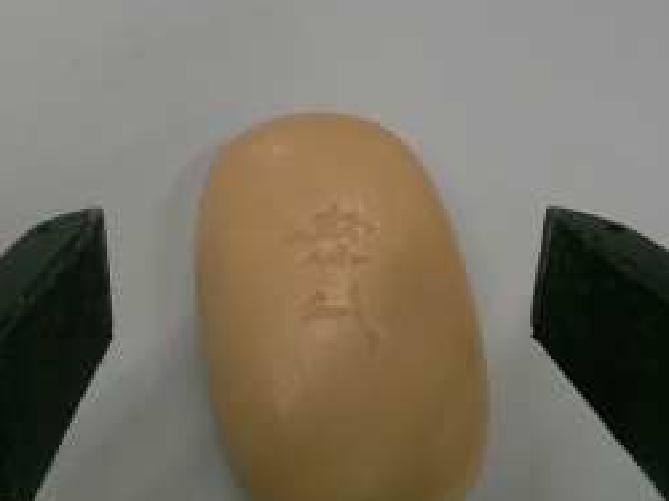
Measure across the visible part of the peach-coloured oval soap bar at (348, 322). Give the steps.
Physical size ~ 5.6 cm
Endpoints: (204, 343), (471, 306)
Size in pixels = sqrt((471 - 204)**2 + (343 - 306)**2) = 270 px
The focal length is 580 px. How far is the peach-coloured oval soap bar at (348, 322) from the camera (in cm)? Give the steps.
Depth = focal length * physical size / size in pixels = 580 * 5.6 / 270 = 12.0 cm
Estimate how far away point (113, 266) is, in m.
0.14
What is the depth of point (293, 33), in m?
0.18
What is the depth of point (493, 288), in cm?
14.2
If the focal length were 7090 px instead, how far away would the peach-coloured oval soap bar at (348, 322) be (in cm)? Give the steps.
Depth = focal length * physical size / size in pixels = 7090 * 5.6 / 270 = 147.1 cm
